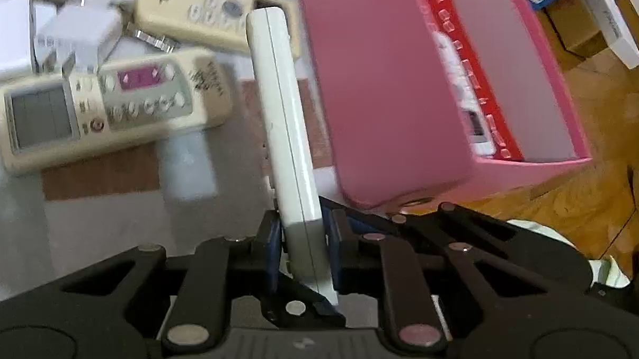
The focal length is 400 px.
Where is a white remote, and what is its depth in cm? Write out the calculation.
Location: (281, 98)
Edges: (269, 161), (311, 153)
Size in the image = sqrt((311 - 269)^2 + (161 - 153)^2) = 43 px
Real size ≈ 1.6 cm
Depth = focal length * real size / size in the image = 400 * 1.6 / 43 = 14.9 cm
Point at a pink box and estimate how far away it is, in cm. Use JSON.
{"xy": [375, 40], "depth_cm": 24.9}
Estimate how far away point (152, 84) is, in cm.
22.2
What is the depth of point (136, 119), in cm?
20.8
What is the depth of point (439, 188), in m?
0.216
